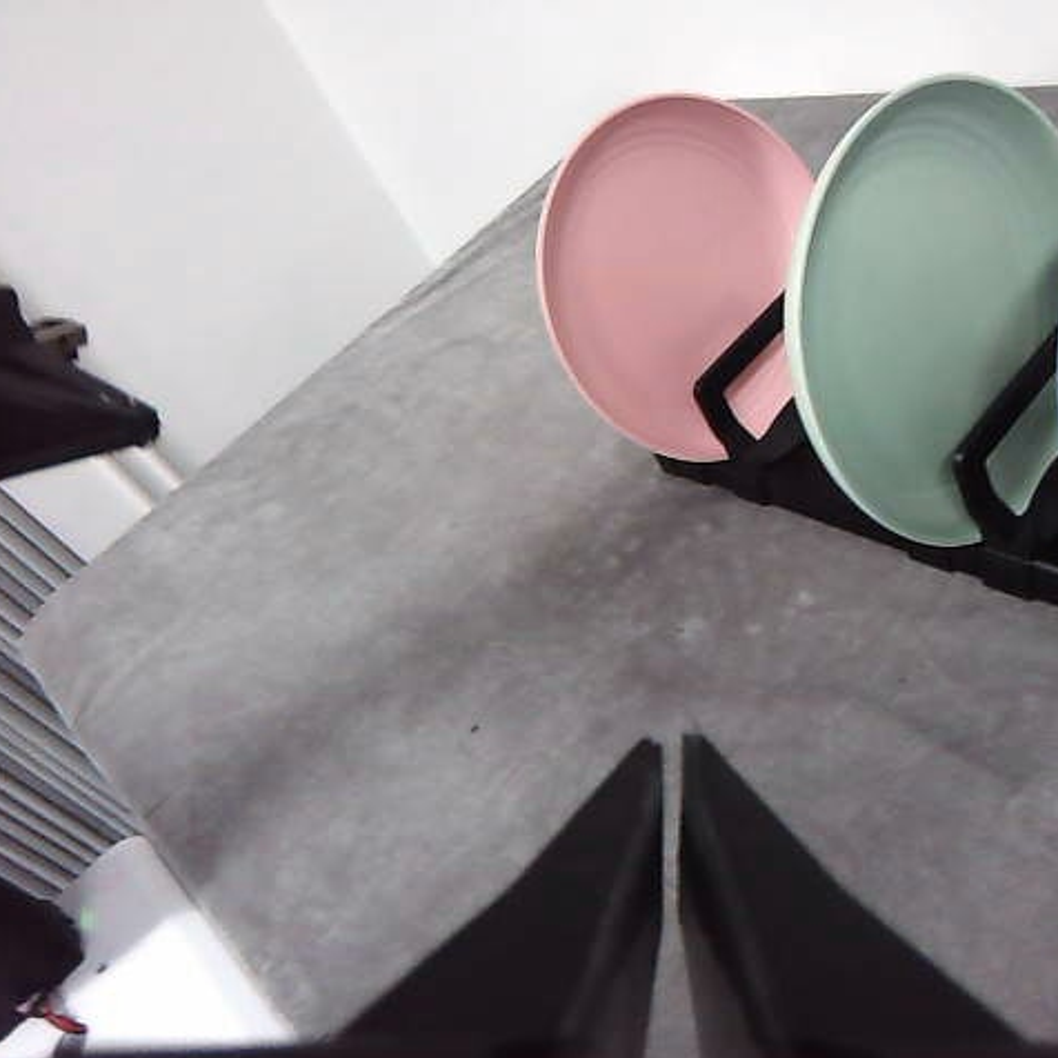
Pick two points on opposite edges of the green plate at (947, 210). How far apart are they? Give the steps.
True size ≈ 19.0 cm
Edges: (849, 495), (997, 85)
Size in the image = √((997 − 849)² + (495 − 85)²) = 436 px
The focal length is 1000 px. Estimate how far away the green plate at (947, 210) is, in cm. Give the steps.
Distance from the camera = focal length × true size ÷ size in the image = 1000 × 19.0 ÷ 436 = 43.6 cm
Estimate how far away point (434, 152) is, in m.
1.462
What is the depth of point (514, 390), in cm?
76.4
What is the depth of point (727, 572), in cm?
54.1
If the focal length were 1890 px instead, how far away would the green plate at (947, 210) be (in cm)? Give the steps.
Distance from the camera = focal length × true size ÷ size in the image = 1890 × 19.0 ÷ 436 = 82.4 cm
